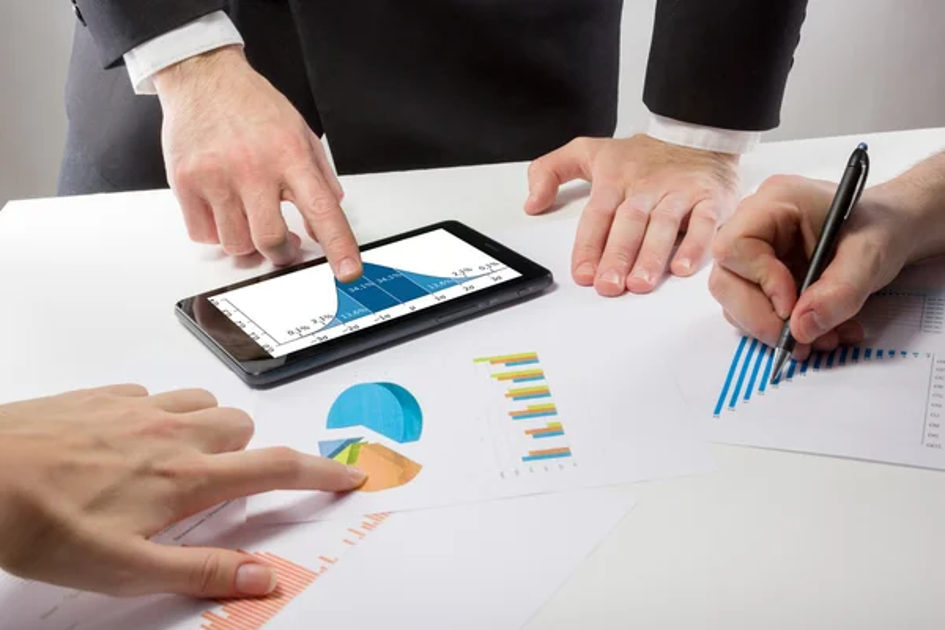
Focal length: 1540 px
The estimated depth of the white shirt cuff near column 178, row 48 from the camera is ninety-seven centimetres.
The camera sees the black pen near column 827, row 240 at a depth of seventy-six centimetres.
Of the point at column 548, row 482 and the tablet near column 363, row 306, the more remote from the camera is the tablet near column 363, row 306.
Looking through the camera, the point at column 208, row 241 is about eighty-nine centimetres away.
